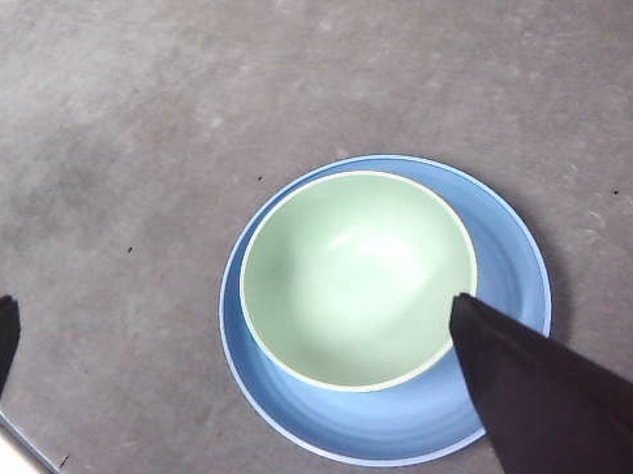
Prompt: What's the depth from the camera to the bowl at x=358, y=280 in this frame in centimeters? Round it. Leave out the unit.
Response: 39

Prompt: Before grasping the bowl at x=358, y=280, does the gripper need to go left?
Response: no

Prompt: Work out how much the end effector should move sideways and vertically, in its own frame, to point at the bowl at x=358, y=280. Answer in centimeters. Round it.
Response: right by 8 and down by 14

